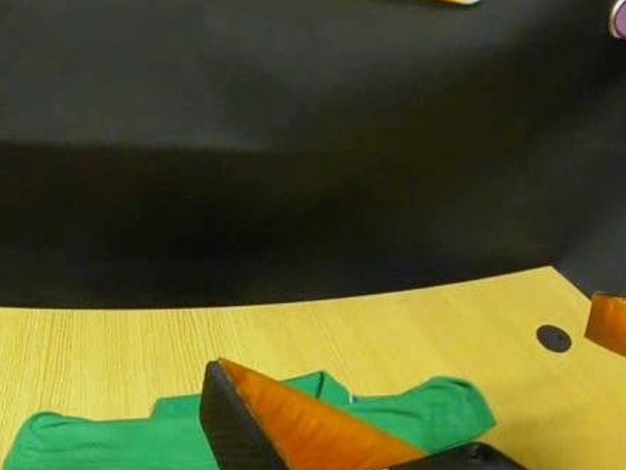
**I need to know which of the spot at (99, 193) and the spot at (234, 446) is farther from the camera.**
spot at (99, 193)

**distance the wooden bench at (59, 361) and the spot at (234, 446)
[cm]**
26.0

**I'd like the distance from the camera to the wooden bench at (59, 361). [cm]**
30.2

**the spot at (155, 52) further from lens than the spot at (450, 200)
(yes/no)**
no

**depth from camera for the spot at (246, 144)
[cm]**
35.6

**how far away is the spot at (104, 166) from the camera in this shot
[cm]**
31.1

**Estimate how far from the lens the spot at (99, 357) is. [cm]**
32.3

